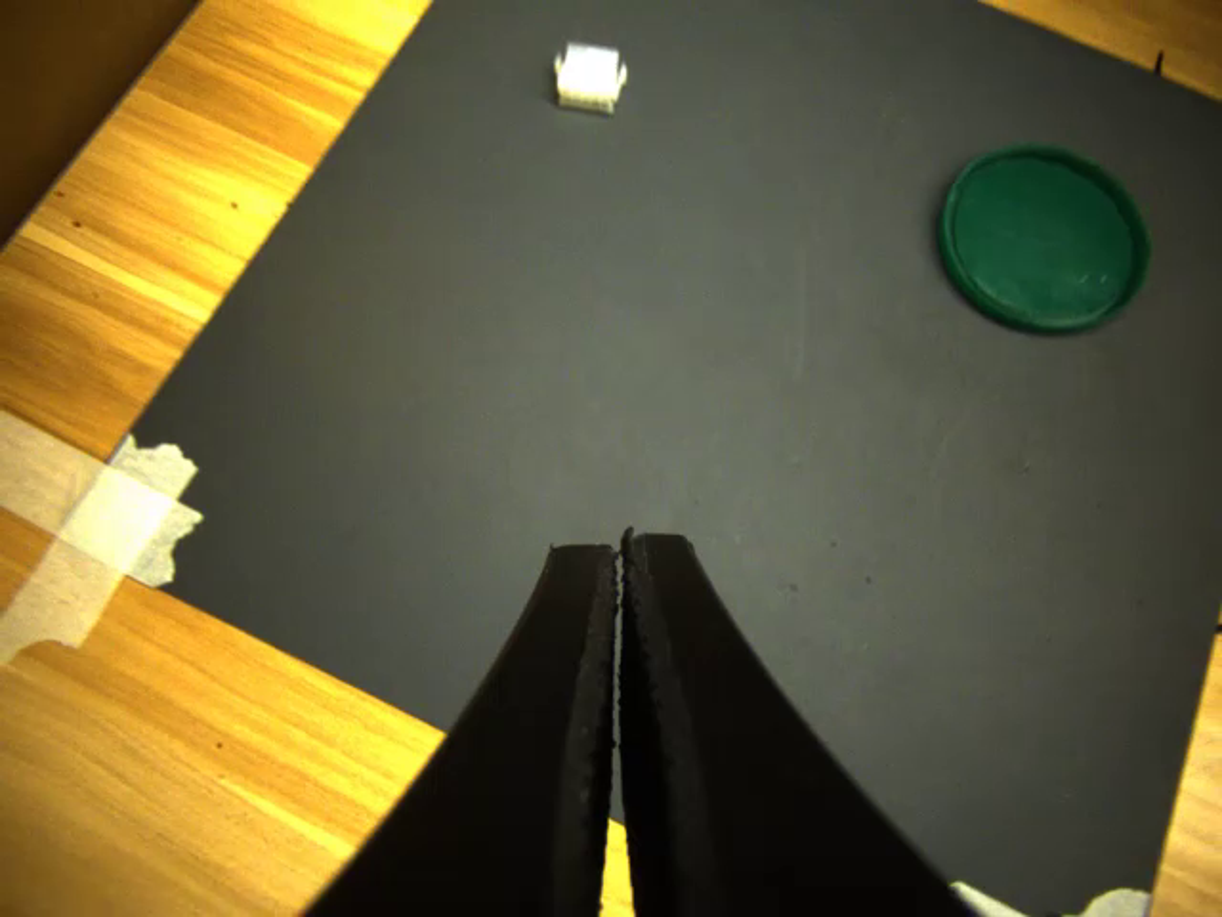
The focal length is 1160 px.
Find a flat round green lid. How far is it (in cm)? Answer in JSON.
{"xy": [1045, 237], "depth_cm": 39.7}
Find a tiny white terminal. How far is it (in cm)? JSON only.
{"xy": [589, 79], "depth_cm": 40.5}
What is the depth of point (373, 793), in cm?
33.3
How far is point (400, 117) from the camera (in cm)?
40.5
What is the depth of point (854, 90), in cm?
41.8
